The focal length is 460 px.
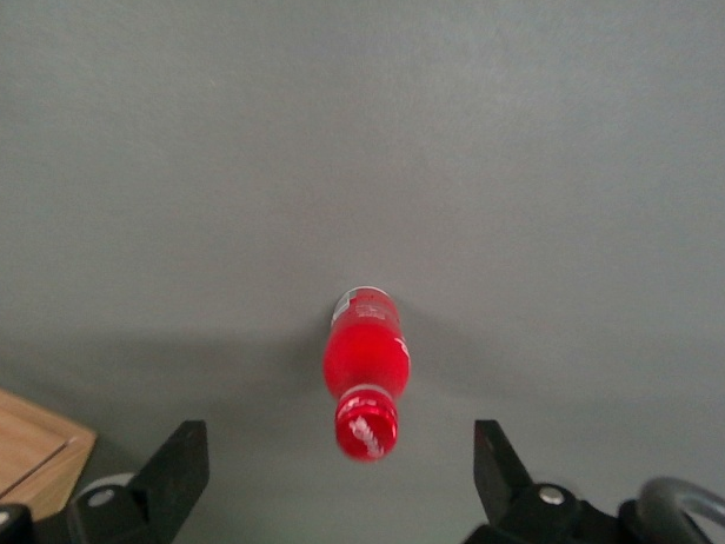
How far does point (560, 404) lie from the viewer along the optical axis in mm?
388

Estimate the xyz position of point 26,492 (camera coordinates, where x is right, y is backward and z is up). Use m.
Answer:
(-0.224, -0.300, -0.147)

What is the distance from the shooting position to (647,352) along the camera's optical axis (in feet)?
1.258

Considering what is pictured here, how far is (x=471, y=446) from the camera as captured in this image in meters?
0.391

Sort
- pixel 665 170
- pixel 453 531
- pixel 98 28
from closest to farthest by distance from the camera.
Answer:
pixel 98 28
pixel 665 170
pixel 453 531

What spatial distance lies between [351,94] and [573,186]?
0.191m

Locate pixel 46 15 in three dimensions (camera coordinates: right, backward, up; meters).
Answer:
(-0.233, -0.334, 0.189)

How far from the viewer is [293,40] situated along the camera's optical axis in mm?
340

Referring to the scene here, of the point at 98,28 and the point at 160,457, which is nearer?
the point at 160,457

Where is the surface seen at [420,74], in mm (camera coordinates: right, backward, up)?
(45, -347, 151)

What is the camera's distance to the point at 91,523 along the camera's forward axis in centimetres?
9.0

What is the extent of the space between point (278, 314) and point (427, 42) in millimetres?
242

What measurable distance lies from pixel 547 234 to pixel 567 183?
0.044 m

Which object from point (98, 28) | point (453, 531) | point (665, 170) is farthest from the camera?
point (453, 531)

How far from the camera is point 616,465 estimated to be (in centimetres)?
39.7

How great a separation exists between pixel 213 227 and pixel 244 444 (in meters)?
0.184

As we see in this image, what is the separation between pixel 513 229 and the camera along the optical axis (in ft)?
1.199

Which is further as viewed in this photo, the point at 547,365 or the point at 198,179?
the point at 547,365

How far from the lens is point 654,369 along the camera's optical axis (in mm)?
386

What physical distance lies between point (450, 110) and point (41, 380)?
397 millimetres

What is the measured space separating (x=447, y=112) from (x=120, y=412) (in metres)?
0.362

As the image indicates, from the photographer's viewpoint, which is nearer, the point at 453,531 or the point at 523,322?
the point at 523,322

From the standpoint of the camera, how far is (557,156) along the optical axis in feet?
1.175
